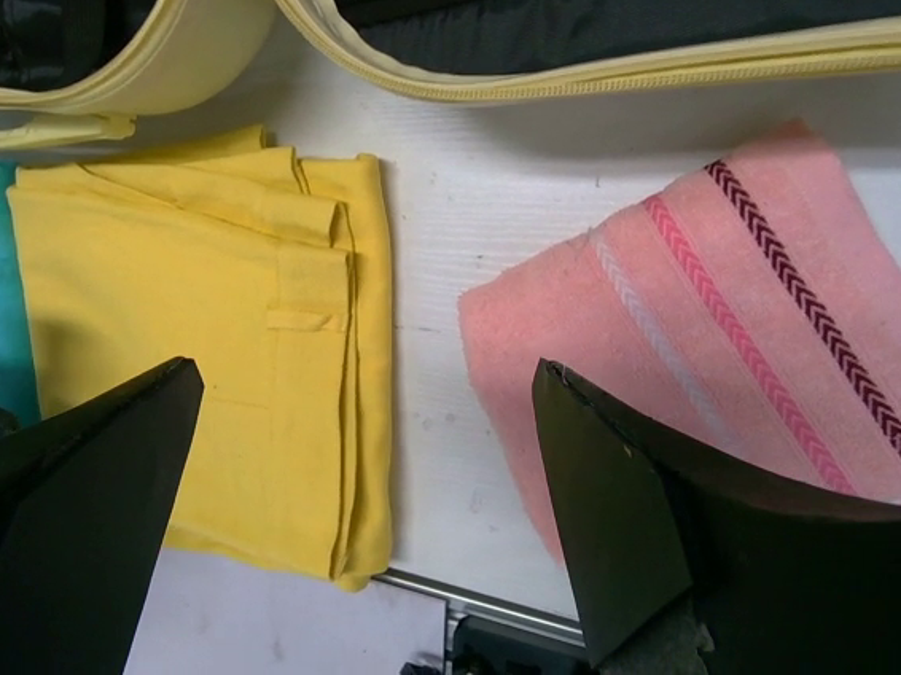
(1) Would the gripper have to move left or right to meet the yellow garment seen at 201,341? Tell me briefly.
Solution: My answer: left.
(2) What is the distance that the fingertips are from the pink striped towel seen at 710,357? Tell me briefly.
Solution: 185 millimetres from the fingertips.
(3) After going 110 millimetres forward, am I still short of the yellow garment seen at 201,341?
Solution: Yes.
